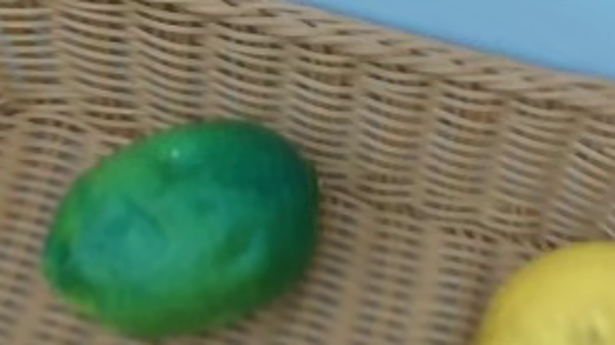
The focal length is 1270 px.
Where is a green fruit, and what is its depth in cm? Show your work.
Position in the image: (190, 228)
Edge pixels: (60, 294), (312, 168)
Apparent span = √((312 − 60)² + (294 − 168)²) = 282 px
True span ≈ 8.8 cm
Distance = focal length × true span / apparent span = 1270 × 8.8 / 282 = 39.6 cm
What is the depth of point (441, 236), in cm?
44.7
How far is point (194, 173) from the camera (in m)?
0.377
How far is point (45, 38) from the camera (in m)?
0.421
